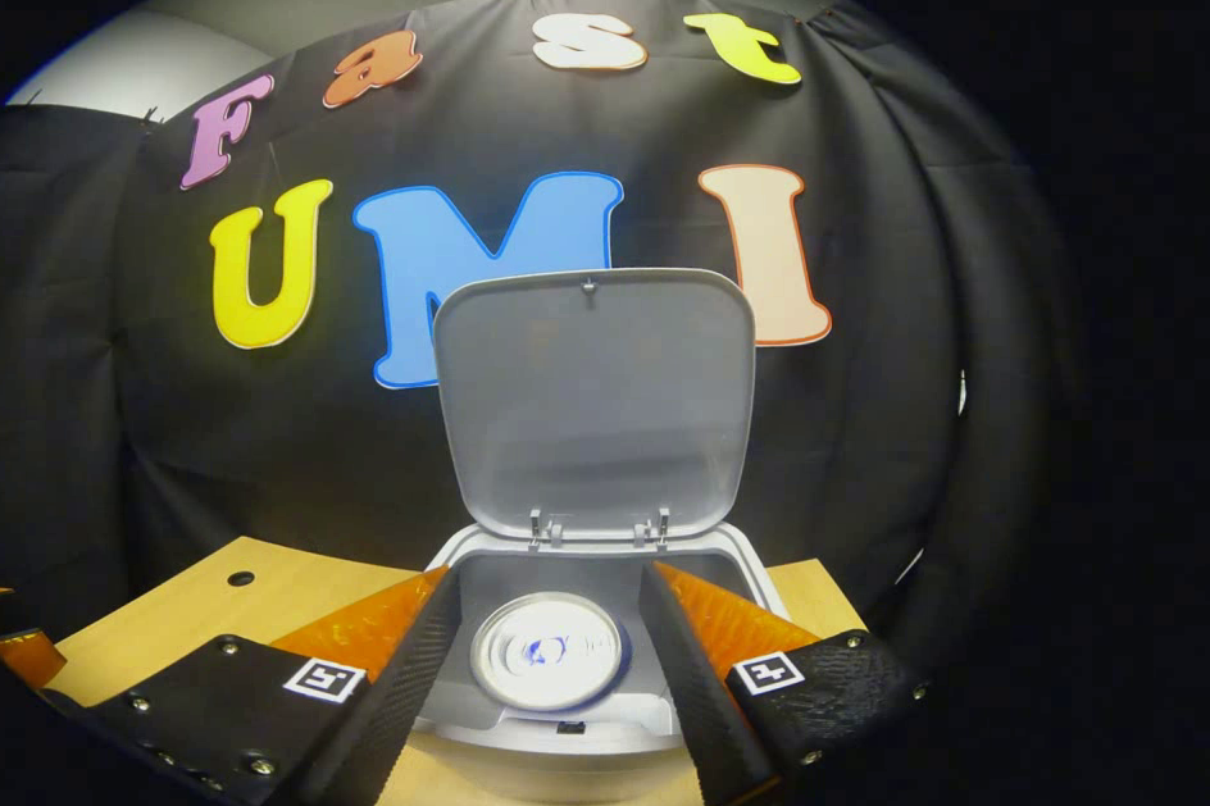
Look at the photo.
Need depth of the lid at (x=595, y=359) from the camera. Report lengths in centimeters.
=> 23.8
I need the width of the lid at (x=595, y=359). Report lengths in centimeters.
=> 19.8
